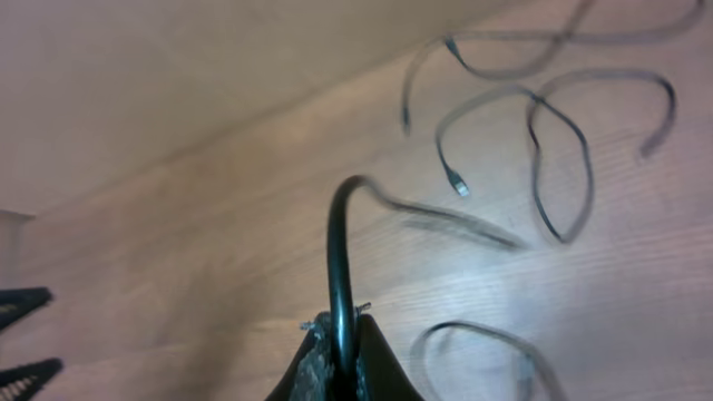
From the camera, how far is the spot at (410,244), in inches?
20.3
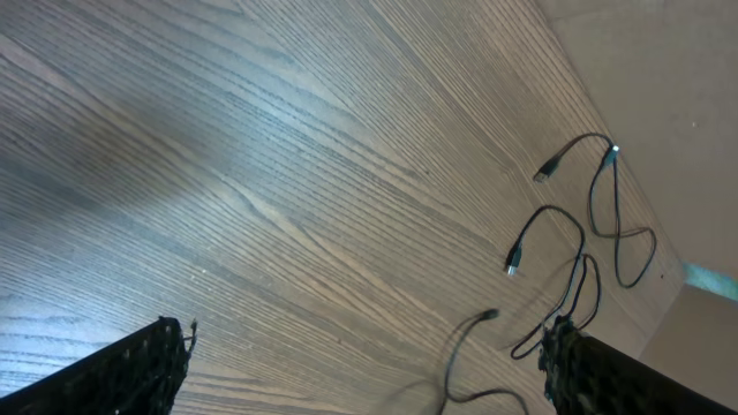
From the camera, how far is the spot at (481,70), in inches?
17.1
